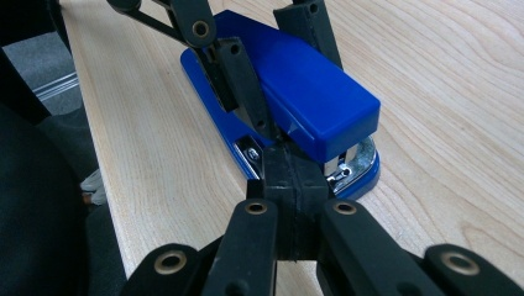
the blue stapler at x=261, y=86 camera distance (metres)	0.091
